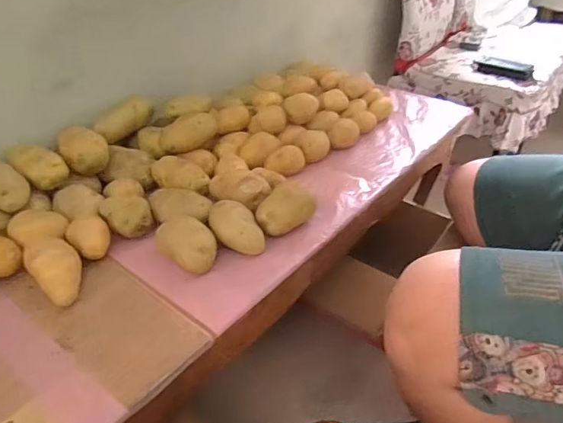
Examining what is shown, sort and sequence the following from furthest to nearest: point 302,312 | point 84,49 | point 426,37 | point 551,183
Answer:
1. point 426,37
2. point 302,312
3. point 84,49
4. point 551,183

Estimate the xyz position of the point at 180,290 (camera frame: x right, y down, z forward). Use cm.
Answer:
(-12.6, 9.9, 53.2)

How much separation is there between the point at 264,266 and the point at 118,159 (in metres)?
0.324

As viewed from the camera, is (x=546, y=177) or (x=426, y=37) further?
(x=426, y=37)

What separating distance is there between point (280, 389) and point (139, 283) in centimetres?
55.0

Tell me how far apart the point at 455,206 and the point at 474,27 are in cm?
104.7

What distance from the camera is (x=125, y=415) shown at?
40.7 centimetres

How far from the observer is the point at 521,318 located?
0.452m

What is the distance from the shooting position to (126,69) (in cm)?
96.0

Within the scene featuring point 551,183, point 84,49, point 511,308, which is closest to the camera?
point 511,308

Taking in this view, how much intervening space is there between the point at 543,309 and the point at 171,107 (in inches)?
25.61

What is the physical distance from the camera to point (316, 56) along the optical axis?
1.166 meters

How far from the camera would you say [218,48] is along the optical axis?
3.463ft

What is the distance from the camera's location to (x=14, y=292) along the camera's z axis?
542 millimetres

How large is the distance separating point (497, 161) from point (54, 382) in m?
0.831

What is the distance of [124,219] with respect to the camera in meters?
0.604

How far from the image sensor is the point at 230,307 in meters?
0.515

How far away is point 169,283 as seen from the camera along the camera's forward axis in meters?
0.540

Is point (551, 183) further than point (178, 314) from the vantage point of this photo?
Yes

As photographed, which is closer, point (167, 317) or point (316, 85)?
point (167, 317)

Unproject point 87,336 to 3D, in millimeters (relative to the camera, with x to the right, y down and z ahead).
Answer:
(-222, 143, 483)

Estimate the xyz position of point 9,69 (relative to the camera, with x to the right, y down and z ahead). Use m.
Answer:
(-0.486, -0.252, 0.781)

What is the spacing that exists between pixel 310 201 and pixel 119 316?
0.298 metres
